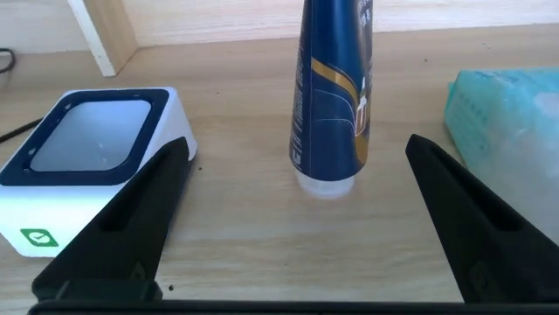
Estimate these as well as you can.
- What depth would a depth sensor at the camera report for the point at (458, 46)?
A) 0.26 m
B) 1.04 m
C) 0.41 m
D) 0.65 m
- C)
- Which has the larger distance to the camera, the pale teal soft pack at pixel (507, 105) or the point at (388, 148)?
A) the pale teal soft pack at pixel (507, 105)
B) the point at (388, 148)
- B)
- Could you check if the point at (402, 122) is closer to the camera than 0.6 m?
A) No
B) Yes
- B)
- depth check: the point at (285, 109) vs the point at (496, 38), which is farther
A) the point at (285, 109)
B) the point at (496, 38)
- B)
